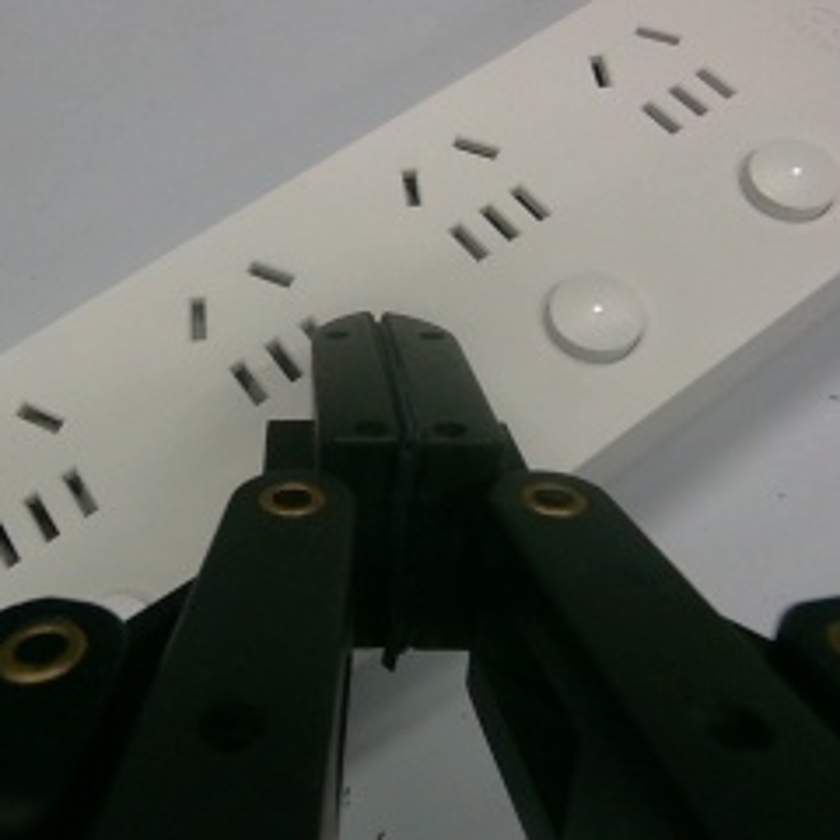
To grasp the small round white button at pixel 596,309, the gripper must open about 0.014 meters.
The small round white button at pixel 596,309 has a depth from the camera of 0.113 meters.
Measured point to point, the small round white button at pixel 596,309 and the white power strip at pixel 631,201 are 0.023 meters apart.
